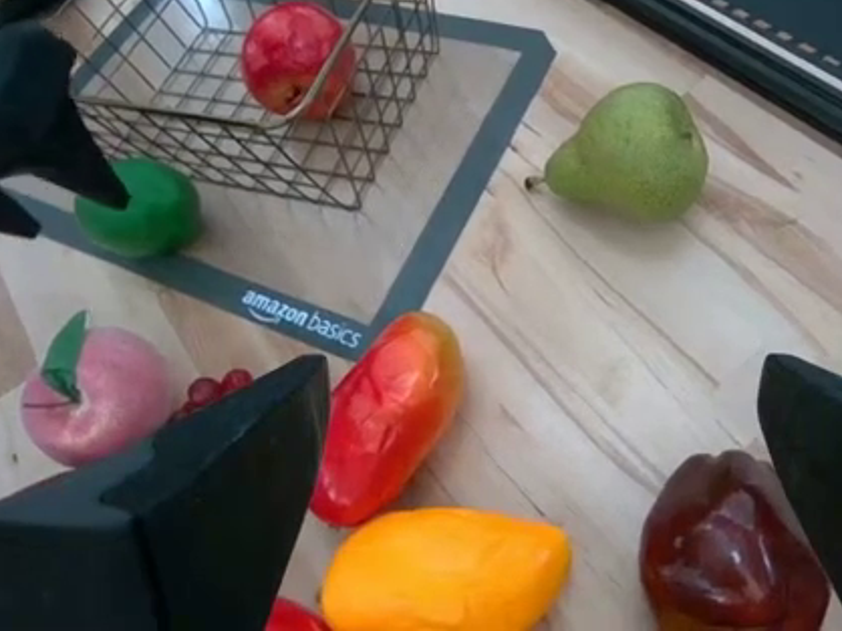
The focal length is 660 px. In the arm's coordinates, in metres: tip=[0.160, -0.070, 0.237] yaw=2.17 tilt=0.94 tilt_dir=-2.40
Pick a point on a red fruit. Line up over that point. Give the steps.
Red fruit: at (297, 57)
Where the gripper would land: (610, 585)
Error right in the image ≈ -0.169 m
Error up in the image ≈ 0.309 m
Image right, in the arm's axes = (cos(yaw), sin(yaw)) = (cos(2.17), sin(2.17)) = (-0.564, 0.826)
Image up, in the arm's axes = (-sin(yaw), cos(yaw)) = (-0.826, -0.564)
Move = error right × image right + error up × image up = -0.169 × (-0.564, 0.826) + 0.309 × (-0.826, -0.564) = (-0.160, -0.314) m
Goal = tip + move = (0.160, -0.070) + (-0.160, -0.314) = (0.000, -0.384) m
Length of the move = √((-0.160)² + (-0.314)²) = 0.352 m
Lined up to begin with (within 0.02 m)? 0.352 ≥ 0.02, so no
